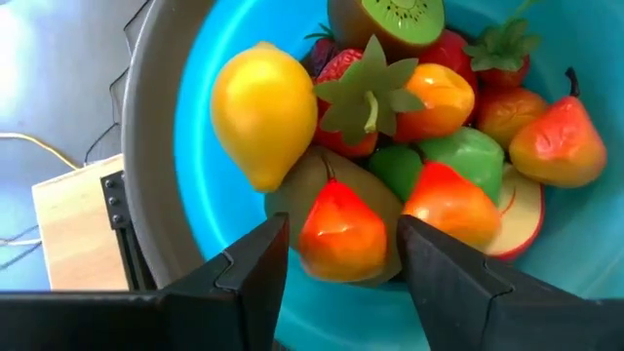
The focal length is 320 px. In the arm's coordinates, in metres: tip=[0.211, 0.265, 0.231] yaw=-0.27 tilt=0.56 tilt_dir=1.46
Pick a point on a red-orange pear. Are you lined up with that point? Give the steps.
Red-orange pear: at (339, 232)
Going straight down, the gripper lands at: (343, 233)
Error right in the picture: about -0.001 m
Error up in the picture: about 0.000 m
Picture right, in the arm's axes = (cos(yaw), sin(yaw)) = (cos(-0.27), sin(-0.27)) = (0.964, -0.267)
Picture up, in the arm's axes = (-sin(yaw), cos(yaw)) = (0.267, 0.964)
Move = error right * picture right + error up * picture up = -0.001 * (0.964, -0.267) + 0.000 * (0.267, 0.964) = (-0.001, 0.000) m
Goal = tip + move = (0.211, 0.265) + (-0.001, 0.000) = (0.210, 0.265) m
Length of the move = sqrt((-0.001)^2 + 0.000^2) = 0.001 m
Lined up (within 0.02 m)? 0.001 < 0.02, so yes
